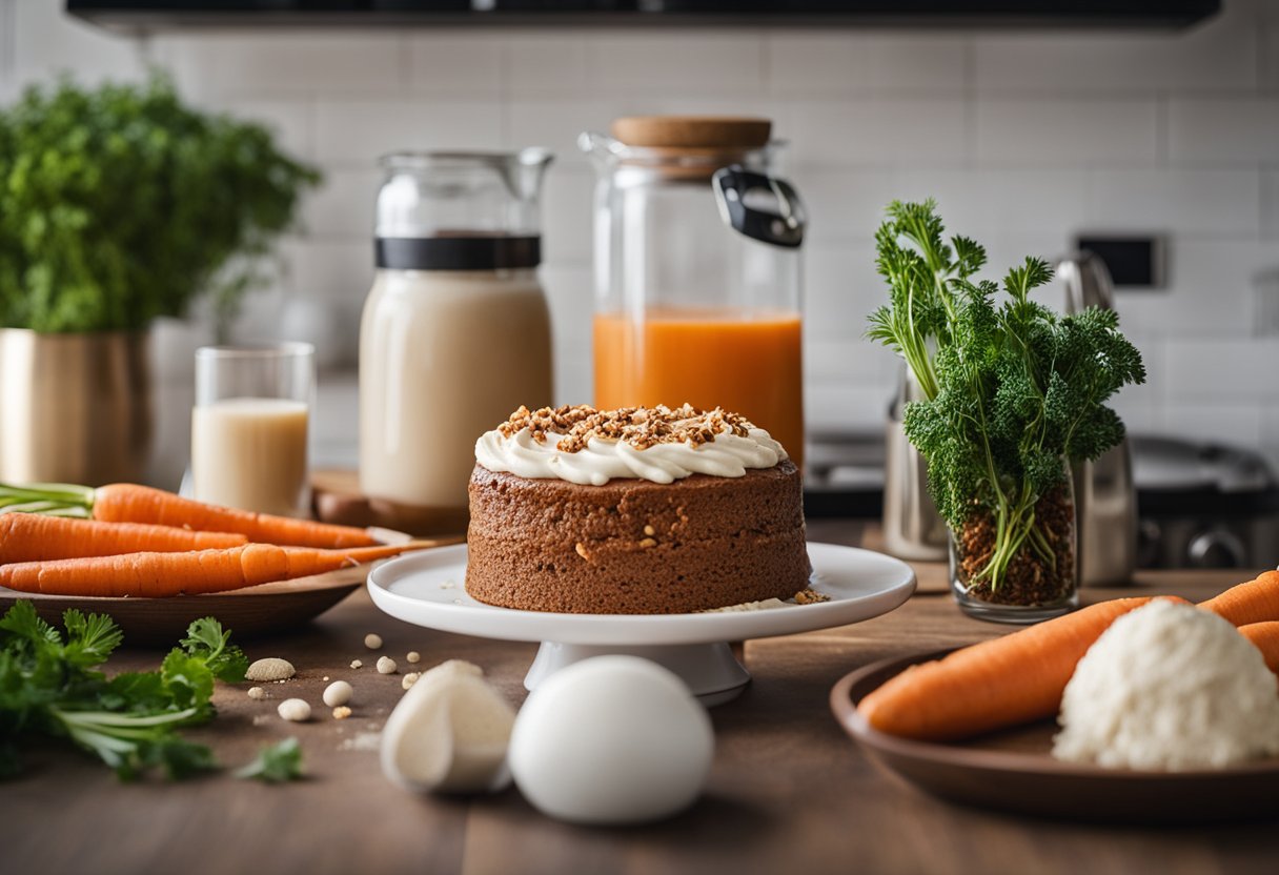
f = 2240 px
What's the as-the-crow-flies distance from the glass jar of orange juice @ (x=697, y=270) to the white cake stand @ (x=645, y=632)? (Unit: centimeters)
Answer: 41.7
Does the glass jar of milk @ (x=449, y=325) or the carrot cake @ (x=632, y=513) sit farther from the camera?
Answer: glass jar of milk
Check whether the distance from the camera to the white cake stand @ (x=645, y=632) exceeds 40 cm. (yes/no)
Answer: Yes
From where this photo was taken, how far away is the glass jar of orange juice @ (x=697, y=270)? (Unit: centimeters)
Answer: 131.2
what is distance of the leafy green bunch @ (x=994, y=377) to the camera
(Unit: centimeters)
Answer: 106.4
